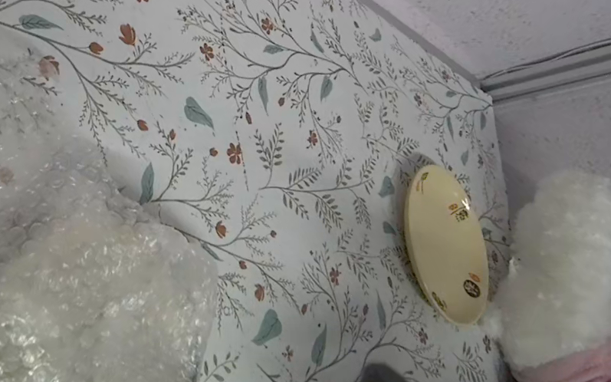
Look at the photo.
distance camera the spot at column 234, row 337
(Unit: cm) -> ~38.4 cm.
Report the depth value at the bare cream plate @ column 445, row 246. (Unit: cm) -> ~63.5 cm.
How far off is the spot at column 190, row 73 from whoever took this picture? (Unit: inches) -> ~15.1 in.
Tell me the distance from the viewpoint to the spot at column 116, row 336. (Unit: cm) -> ~30.6 cm.
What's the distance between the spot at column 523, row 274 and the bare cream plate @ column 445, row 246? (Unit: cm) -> ~10.5 cm.
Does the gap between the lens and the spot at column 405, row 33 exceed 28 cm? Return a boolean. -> True
